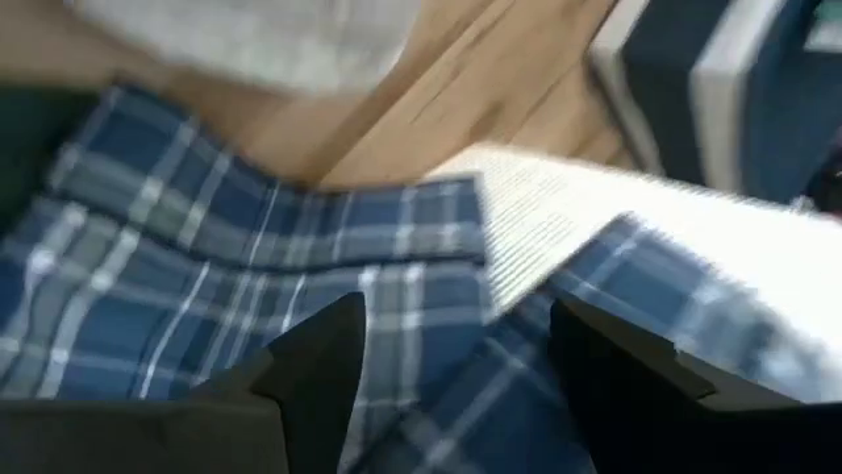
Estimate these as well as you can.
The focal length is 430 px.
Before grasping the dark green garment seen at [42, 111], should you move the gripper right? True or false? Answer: false
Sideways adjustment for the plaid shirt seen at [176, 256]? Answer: About 4.8 inches left.
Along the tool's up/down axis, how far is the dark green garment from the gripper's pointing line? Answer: Shift 1.8 inches up to line up.
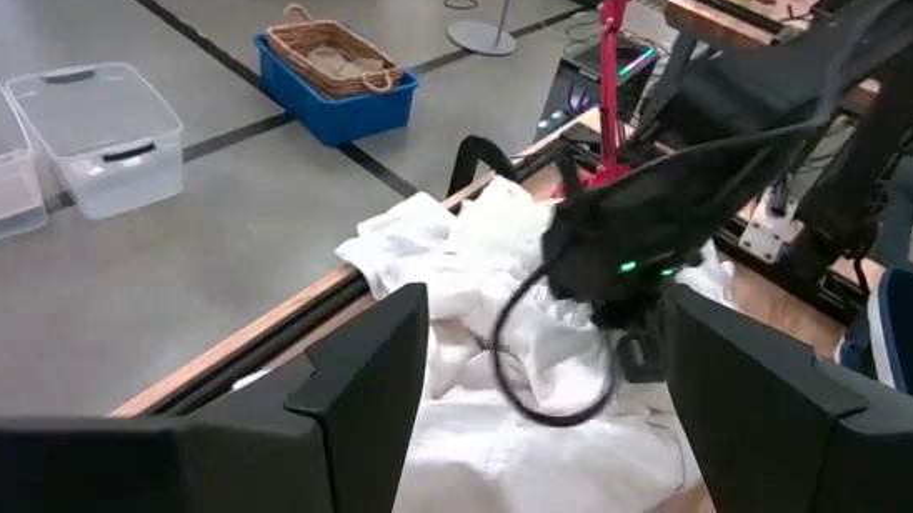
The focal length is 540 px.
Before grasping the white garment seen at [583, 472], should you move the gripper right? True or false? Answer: true
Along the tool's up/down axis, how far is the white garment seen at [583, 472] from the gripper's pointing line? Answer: Shift 9.5 inches down to line up.
